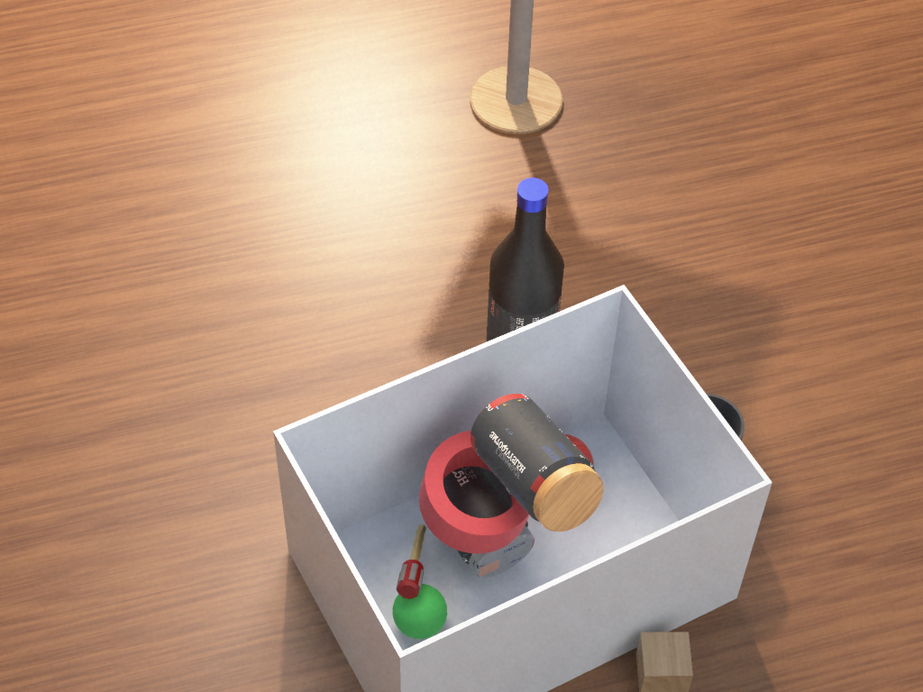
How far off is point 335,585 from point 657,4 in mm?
1023

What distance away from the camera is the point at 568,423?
1845mm

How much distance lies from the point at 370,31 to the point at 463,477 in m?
0.751

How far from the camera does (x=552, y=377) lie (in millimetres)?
1756

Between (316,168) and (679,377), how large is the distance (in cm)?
62.8

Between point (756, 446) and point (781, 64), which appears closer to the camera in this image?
point (756, 446)

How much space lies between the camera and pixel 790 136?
2127mm

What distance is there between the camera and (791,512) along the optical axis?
180.1 cm

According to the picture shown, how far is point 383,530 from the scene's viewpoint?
1776mm

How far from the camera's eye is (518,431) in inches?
62.73

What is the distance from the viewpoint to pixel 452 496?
5.633 ft

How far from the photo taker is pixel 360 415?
1.631m

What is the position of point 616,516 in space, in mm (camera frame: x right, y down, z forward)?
(161, 178, 1791)

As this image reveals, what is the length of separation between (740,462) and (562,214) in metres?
0.538

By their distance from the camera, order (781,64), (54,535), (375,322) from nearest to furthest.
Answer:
1. (54,535)
2. (375,322)
3. (781,64)

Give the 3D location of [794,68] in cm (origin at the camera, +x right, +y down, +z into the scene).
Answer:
(42.7, -35.6, 219.9)
